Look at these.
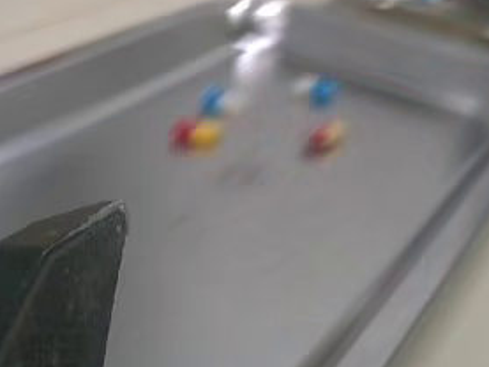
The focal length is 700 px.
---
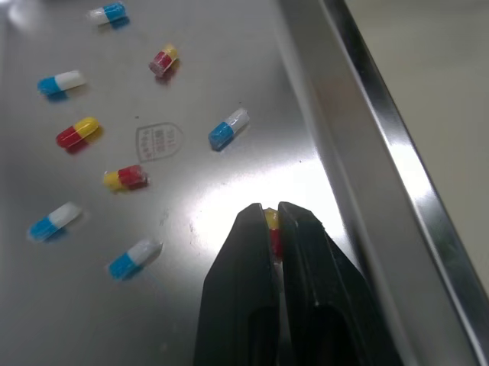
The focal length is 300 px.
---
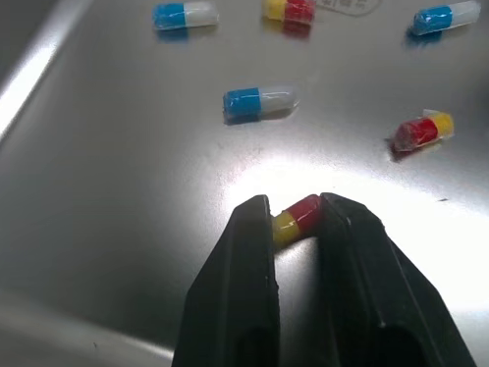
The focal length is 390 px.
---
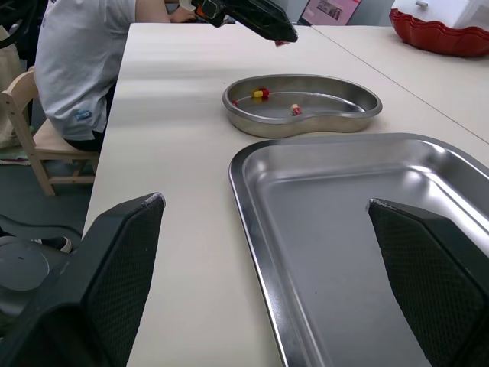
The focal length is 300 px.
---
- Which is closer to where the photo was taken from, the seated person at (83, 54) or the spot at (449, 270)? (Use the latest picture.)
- It's the spot at (449, 270).
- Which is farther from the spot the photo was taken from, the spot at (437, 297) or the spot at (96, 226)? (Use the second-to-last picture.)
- The spot at (96, 226) is the farther one.
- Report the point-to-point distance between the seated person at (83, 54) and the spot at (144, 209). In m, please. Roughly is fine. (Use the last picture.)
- Close to 0.96 metres.
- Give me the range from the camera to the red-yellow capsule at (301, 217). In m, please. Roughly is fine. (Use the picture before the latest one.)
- Depth: 0.10 metres.
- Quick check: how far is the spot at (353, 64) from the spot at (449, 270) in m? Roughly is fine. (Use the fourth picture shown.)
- 0.53 metres
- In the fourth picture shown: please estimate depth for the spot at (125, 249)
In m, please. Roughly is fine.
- The camera is 0.07 metres from the spot at (125, 249).
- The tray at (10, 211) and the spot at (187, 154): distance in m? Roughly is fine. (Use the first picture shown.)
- That's roughly 0.08 metres.
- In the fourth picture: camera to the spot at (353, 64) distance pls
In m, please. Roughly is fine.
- Around 0.51 metres.
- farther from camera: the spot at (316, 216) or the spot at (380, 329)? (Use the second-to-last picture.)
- That would be the spot at (316, 216).
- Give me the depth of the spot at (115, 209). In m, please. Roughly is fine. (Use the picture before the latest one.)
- Roughly 0.10 metres from the viewpoint.
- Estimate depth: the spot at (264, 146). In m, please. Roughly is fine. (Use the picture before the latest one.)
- Maybe 0.11 metres.
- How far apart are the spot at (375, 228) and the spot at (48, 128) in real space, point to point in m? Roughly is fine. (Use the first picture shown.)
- Close to 0.15 metres.
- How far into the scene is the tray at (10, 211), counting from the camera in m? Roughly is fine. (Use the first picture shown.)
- 0.26 metres from the camera.
